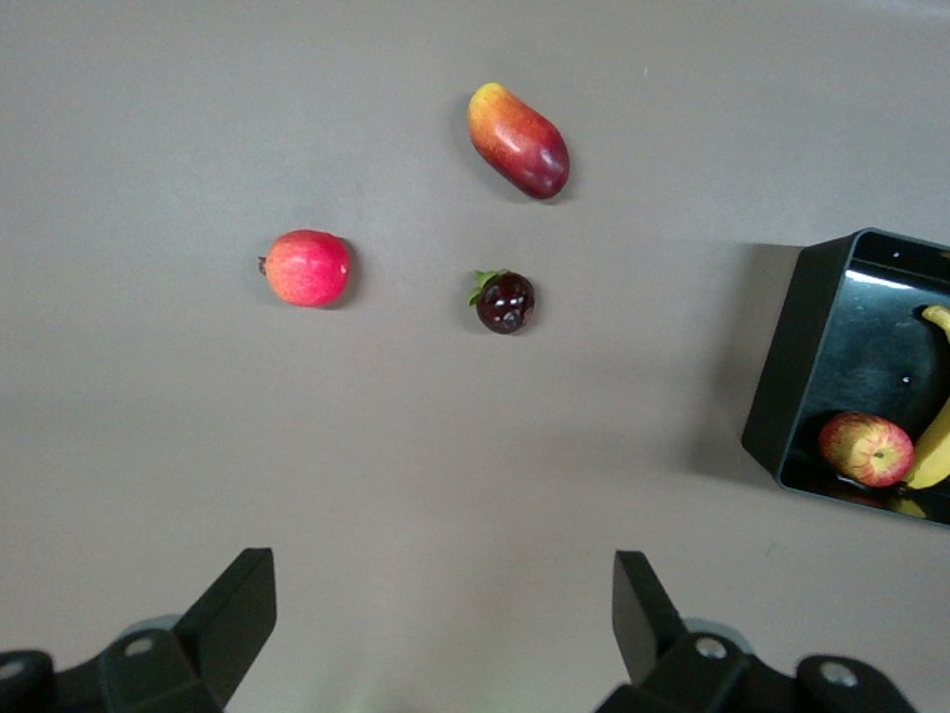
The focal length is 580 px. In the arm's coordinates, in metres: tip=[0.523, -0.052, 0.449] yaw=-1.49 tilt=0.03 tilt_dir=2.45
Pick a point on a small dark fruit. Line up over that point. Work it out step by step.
Small dark fruit: at (502, 297)
Spot straight below the gripper: (480, 373)
Error right in the picture ≈ 0.023 m
Error up in the picture ≈ 0.079 m
Picture right, in the arm's axes = (cos(yaw), sin(yaw)) = (cos(-1.49), sin(-1.49)) = (0.081, -0.997)
Picture up, in the arm's axes = (-sin(yaw), cos(yaw)) = (0.997, 0.081)
Move = error right × picture right + error up × picture up = 0.023 × (0.081, -0.997) + 0.079 × (0.997, 0.081) = (0.081, -0.017) m
Target = tip + move = (0.523, -0.052) + (0.081, -0.017) = (0.604, -0.069) m
Distance to move = √(0.081² + (-0.017)²) = 0.083 m
Lined up before moving (within 0.02 m)? 0.083 ≥ 0.02, so no
